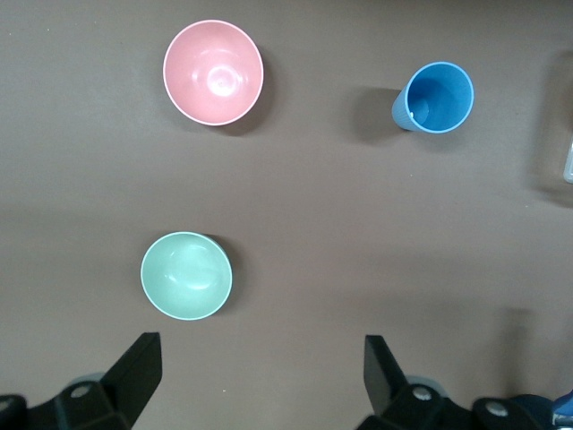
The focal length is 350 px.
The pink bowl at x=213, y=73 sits 50.3 cm from the camera.
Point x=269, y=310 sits 56.9 cm from the camera.
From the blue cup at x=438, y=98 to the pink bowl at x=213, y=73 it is 32.2 cm.
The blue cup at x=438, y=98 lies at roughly 48.1 cm from the camera.
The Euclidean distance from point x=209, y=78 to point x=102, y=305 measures 40.7 cm.
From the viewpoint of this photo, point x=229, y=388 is 59.2 cm away.
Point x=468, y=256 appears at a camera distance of 54.9 cm.
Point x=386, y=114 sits 51.9 cm from the camera.
